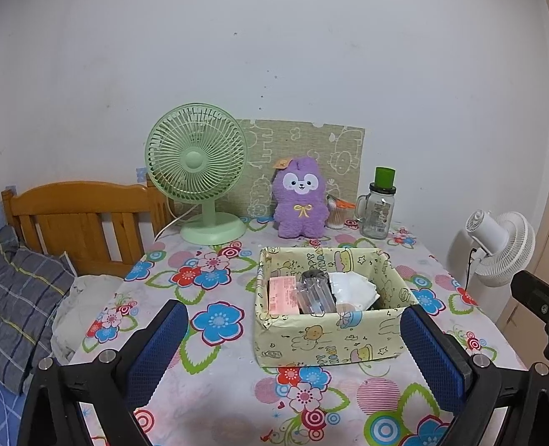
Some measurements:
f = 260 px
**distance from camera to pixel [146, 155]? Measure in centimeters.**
I'd say 47.6 centimeters.

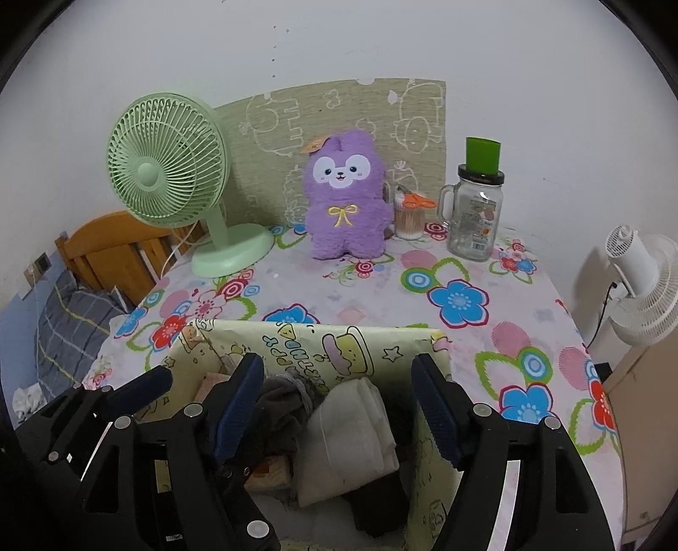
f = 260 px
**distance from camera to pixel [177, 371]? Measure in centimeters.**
I'd say 16.5 centimeters.

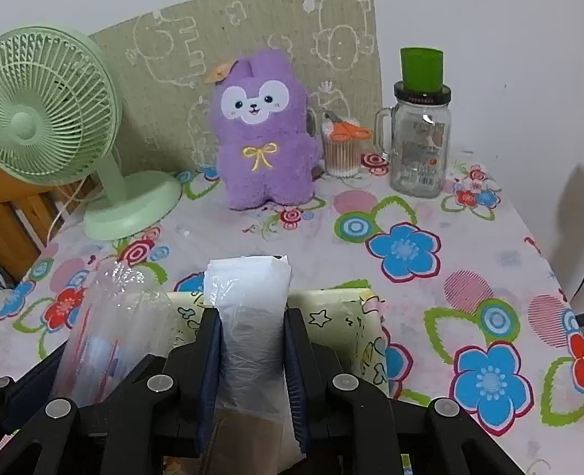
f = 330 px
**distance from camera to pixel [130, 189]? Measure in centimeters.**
I'd say 48.5 centimeters.

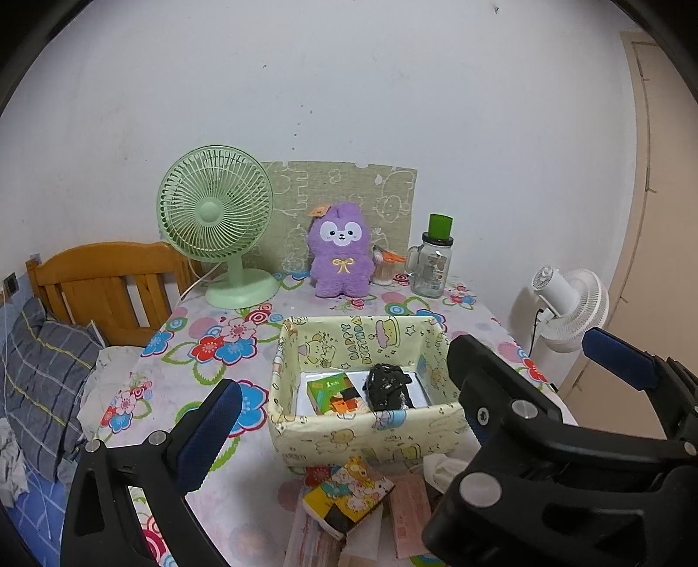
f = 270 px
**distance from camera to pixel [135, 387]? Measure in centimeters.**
I'd say 29.8 centimeters.

